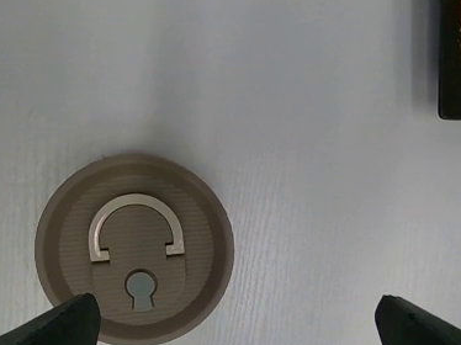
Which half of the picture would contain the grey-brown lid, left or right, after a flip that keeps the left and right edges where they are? left
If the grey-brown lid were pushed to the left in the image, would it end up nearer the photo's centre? no
